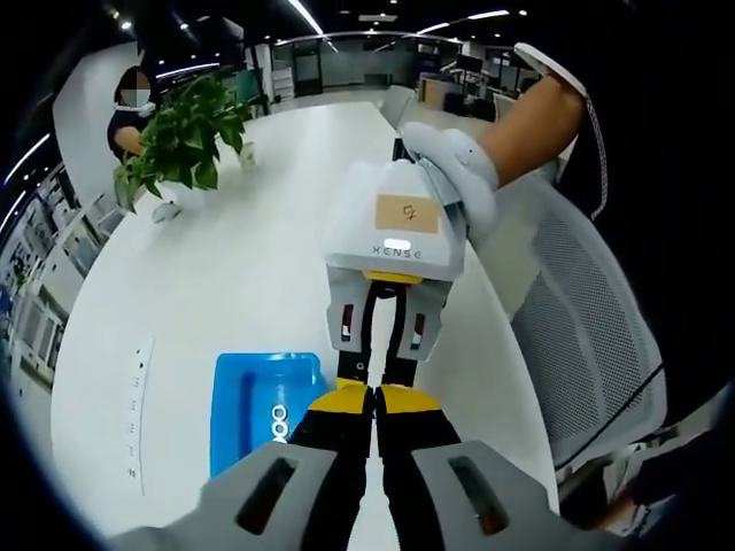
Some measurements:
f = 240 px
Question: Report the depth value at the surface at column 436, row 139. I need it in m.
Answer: 0.093 meters

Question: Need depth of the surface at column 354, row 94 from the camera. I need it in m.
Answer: 4.603 meters

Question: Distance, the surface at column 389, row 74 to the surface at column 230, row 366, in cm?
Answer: 705.5 centimeters

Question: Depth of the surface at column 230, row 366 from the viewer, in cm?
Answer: 23.0 centimeters

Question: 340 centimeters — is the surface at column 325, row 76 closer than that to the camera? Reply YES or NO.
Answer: NO

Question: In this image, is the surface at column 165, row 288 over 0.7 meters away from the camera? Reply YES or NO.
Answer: NO

